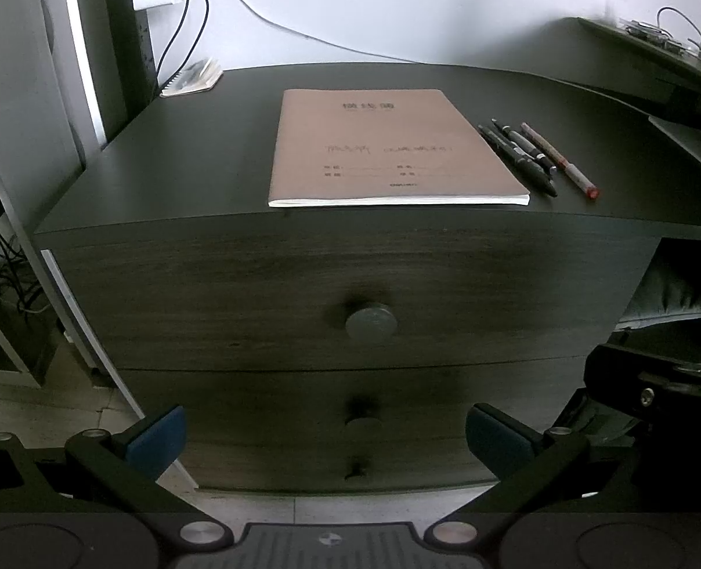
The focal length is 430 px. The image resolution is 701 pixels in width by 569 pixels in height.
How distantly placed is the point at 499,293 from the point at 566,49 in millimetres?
573

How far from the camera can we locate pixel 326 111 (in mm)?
419

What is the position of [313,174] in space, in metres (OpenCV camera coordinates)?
(-0.027, -0.082, 0.314)

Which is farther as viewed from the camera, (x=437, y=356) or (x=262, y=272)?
(x=437, y=356)

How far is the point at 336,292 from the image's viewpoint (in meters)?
0.365

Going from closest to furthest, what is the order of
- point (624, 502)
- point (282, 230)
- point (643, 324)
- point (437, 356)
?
point (624, 502) → point (282, 230) → point (437, 356) → point (643, 324)

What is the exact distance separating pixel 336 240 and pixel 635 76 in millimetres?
768

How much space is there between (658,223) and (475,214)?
188mm

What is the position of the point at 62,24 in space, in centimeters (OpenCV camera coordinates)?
(-36.6, -34.6, 39.0)

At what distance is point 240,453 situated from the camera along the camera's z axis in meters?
0.588

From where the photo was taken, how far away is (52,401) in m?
0.834

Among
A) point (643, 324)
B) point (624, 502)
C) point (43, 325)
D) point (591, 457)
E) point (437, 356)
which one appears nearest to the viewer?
point (624, 502)

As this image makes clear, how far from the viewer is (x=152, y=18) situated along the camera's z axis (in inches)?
22.24

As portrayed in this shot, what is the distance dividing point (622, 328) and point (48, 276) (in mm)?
969

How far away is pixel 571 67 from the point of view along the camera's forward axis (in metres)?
0.655

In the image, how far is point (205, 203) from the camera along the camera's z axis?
320mm

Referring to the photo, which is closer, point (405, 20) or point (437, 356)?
point (437, 356)

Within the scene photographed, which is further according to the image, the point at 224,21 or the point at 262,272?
the point at 224,21

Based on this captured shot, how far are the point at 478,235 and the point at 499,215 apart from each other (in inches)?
0.95

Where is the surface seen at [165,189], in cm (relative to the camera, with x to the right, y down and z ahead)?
(-15.8, -8.3, 34.1)

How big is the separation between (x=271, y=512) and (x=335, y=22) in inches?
33.61

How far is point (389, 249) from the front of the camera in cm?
33.5

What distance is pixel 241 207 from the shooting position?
312 millimetres
